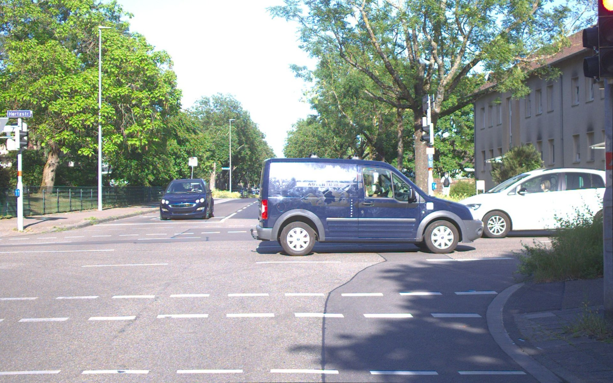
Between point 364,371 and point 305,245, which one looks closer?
point 364,371

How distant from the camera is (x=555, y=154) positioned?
5766 centimetres

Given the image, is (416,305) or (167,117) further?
(167,117)

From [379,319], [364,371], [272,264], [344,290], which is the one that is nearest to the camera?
[364,371]

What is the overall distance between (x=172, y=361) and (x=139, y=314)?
10.0 feet

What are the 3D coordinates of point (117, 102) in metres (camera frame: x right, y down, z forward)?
(-8.91, -4.04, 52.33)

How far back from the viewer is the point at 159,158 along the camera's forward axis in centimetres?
6730

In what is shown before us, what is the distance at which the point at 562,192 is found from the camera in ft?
81.2

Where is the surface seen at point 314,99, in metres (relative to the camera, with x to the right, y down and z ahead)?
(0.63, -5.90, 73.71)

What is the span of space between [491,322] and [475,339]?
3.12 feet

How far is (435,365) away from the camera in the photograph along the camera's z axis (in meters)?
8.65

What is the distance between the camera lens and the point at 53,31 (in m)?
60.8

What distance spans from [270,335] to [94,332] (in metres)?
1.79

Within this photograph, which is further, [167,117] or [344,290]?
[167,117]

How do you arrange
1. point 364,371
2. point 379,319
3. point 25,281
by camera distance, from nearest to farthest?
1. point 364,371
2. point 379,319
3. point 25,281

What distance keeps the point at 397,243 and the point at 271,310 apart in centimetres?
837

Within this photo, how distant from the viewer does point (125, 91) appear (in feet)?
173

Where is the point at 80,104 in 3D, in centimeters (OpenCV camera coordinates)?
(-1041, -383, 5094)

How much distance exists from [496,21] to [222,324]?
25546 mm

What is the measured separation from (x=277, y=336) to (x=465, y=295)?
3959 mm

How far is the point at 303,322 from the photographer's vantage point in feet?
35.8

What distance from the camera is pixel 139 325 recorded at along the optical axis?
10.9m

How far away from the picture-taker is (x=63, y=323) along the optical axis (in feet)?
36.7
